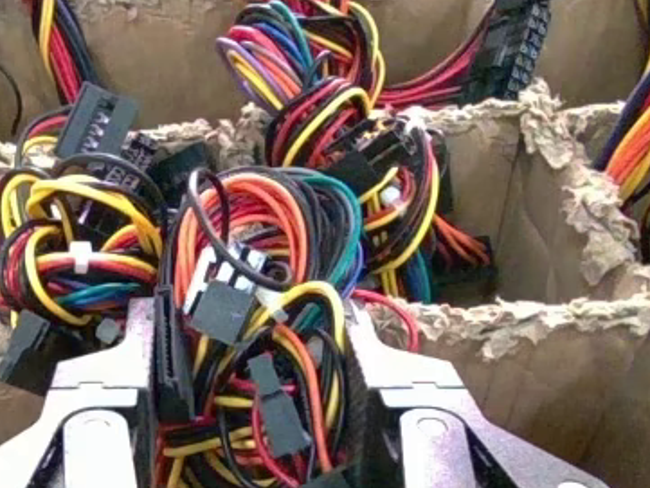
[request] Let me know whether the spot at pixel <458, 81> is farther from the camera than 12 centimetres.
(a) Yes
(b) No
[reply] a
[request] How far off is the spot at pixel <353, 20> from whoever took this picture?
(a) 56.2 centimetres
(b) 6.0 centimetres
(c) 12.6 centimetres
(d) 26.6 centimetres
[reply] d
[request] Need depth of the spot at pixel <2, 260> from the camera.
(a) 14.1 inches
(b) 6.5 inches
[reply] b
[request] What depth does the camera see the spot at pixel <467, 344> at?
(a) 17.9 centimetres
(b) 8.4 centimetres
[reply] a
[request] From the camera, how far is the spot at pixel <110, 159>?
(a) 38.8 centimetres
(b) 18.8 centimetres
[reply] b
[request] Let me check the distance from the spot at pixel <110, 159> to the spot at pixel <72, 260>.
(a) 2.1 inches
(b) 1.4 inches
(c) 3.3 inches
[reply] b
